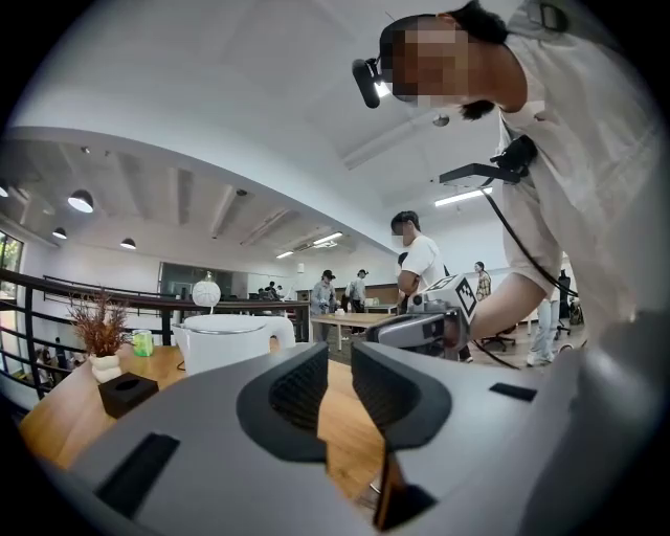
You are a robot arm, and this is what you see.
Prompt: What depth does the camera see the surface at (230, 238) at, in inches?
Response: The camera sees the surface at (230, 238) at a depth of 227 in.

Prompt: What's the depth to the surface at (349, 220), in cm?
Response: Measured from the camera, the surface at (349, 220) is 258 cm away.

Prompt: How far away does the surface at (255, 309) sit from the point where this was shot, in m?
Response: The distance between the lens and the surface at (255, 309) is 1.30 m.

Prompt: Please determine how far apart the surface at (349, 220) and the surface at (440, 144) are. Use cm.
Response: As the crow flies, the surface at (349, 220) to the surface at (440, 144) is 222 cm.

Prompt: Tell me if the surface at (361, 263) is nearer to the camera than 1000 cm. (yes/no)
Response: yes

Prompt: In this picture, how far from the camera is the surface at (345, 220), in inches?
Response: The distance between the lens and the surface at (345, 220) is 99 in.

